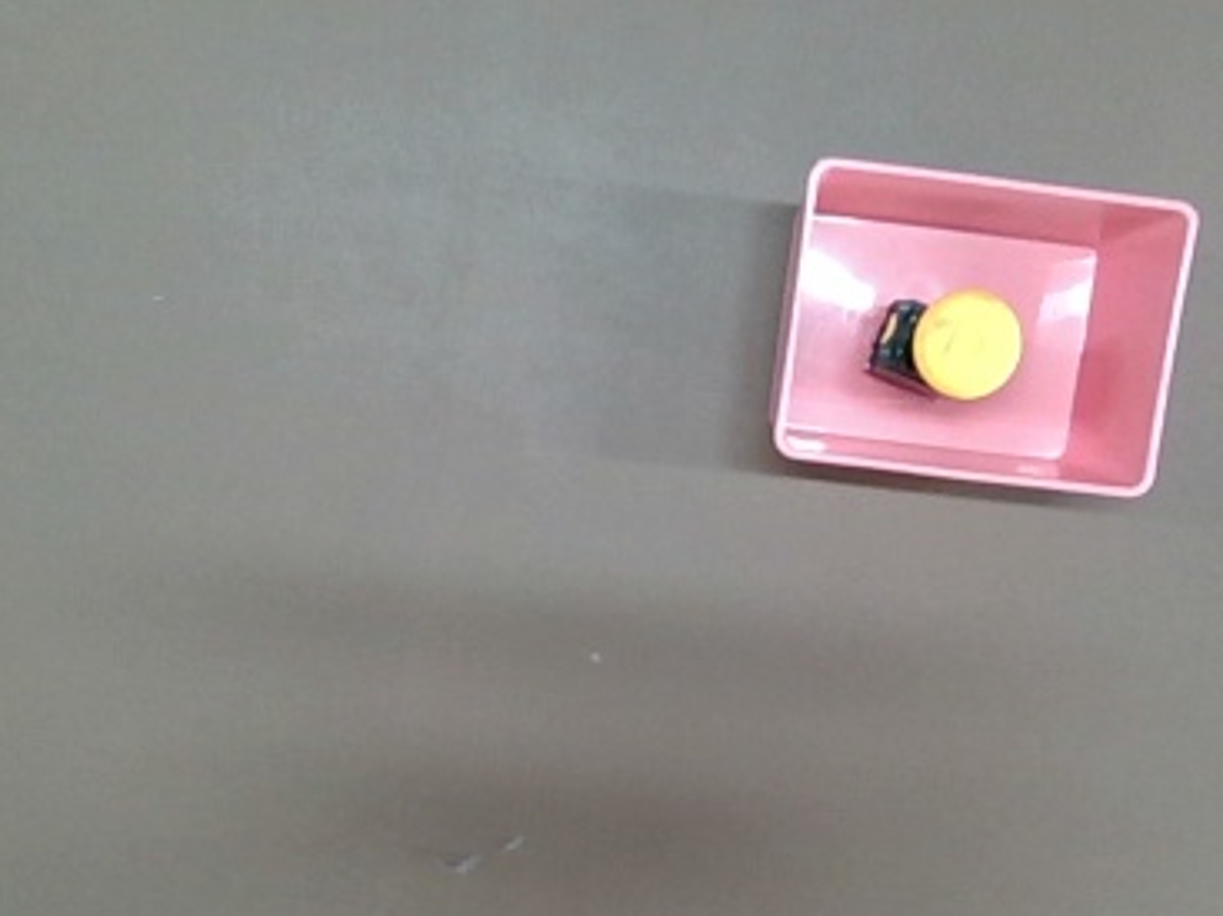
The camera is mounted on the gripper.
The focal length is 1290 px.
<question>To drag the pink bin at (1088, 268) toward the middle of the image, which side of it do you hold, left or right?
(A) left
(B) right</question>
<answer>(A) left</answer>
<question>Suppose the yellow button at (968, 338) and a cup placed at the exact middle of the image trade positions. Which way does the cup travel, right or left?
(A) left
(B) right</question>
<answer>(B) right</answer>
